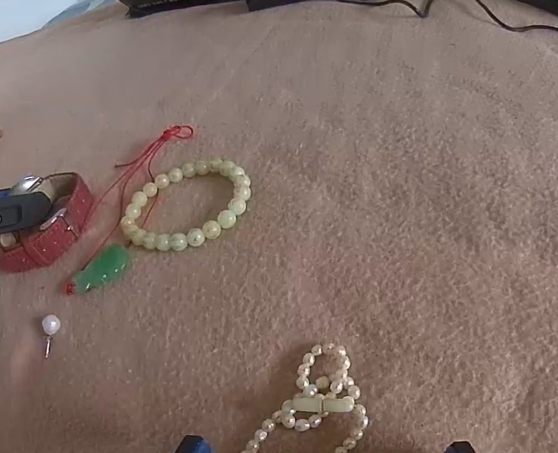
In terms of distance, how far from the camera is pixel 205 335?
15.2 centimetres

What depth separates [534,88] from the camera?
0.217 metres

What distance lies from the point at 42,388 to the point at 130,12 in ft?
1.435

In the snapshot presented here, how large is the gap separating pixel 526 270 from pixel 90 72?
0.381m

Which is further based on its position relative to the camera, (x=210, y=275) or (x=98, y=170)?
(x=98, y=170)

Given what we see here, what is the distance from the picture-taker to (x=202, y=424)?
130 millimetres

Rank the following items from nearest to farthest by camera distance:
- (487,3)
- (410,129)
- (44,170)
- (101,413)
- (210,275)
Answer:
(101,413) → (210,275) → (410,129) → (44,170) → (487,3)

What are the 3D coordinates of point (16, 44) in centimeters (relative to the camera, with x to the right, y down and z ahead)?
(-41.3, -31.7, 53.5)

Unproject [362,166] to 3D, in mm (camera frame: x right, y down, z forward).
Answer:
(37, -29, 191)

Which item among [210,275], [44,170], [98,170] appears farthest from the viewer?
[44,170]

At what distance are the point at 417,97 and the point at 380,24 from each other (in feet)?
0.366

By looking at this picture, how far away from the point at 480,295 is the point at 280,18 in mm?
288

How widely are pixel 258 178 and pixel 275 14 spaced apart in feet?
0.710

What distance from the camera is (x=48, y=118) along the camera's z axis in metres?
0.317

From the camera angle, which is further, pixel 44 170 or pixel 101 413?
pixel 44 170

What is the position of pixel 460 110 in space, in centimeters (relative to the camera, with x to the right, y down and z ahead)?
(9.4, -6.7, 20.9)

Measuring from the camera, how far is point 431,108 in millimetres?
213

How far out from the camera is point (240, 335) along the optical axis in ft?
0.487

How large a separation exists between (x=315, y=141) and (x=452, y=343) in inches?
4.73

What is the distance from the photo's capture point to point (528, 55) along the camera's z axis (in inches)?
9.61

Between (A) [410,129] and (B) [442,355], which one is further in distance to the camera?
(A) [410,129]

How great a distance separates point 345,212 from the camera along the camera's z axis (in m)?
0.176

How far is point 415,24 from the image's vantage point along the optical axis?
0.946ft
